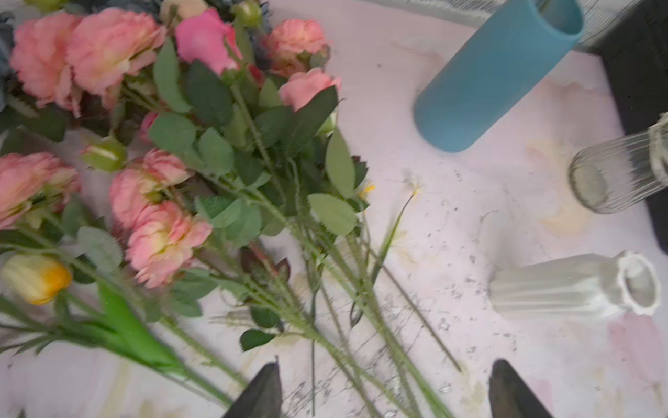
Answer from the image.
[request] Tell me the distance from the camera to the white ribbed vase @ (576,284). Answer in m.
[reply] 0.307
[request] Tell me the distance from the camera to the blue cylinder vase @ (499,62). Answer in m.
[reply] 0.320
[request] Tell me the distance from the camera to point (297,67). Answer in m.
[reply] 0.387
